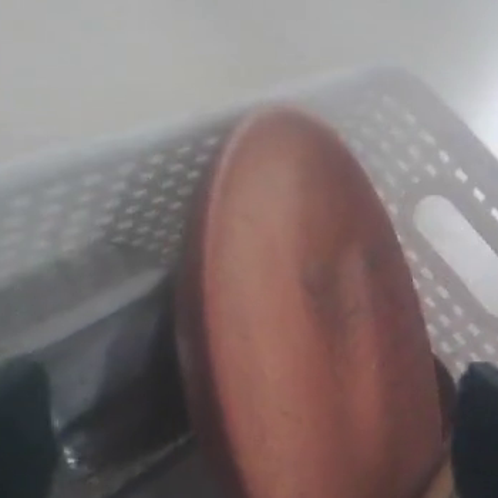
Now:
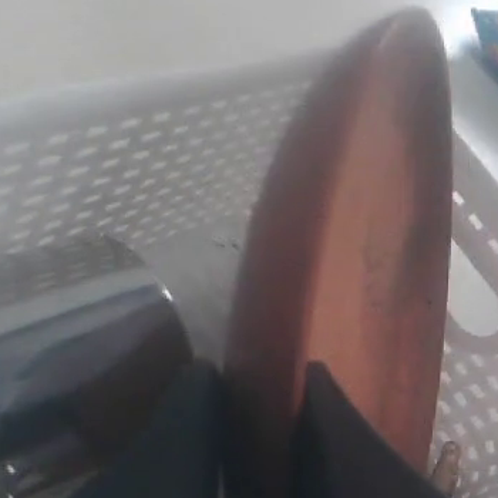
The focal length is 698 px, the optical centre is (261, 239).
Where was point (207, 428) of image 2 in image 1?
on the gripper
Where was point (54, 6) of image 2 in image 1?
[200, 57]
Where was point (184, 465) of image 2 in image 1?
on the gripper
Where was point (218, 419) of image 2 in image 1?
on the gripper
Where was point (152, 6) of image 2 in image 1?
[279, 56]
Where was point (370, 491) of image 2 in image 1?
on the gripper
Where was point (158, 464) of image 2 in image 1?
on the gripper
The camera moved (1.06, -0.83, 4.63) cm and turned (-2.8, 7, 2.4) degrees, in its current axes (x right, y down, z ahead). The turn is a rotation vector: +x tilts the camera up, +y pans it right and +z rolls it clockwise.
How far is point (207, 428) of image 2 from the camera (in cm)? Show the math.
In image 1: it moves with the camera, so can't triangulate
Depth by eye ≈ 9.1 cm
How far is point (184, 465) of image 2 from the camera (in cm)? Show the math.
In image 1: it moves with the camera, so can't triangulate
Depth by eye ≈ 8.1 cm
